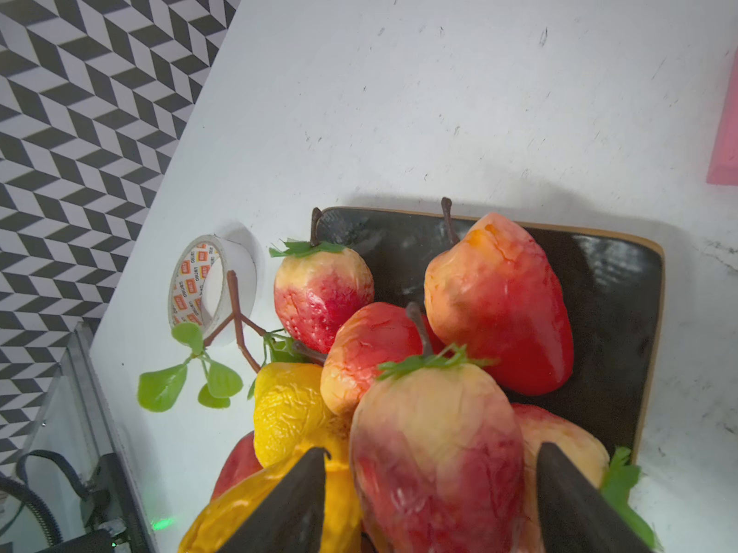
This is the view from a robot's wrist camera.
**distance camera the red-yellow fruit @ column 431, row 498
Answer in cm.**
7.5 centimetres

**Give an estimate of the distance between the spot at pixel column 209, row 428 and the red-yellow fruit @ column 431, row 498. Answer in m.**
0.275 metres

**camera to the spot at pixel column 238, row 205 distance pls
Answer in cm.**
32.4 centimetres

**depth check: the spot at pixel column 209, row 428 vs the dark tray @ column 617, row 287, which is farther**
the spot at pixel column 209, row 428

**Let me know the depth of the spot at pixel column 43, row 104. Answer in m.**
0.397 metres

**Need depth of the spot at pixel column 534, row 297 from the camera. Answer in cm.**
10.5 centimetres

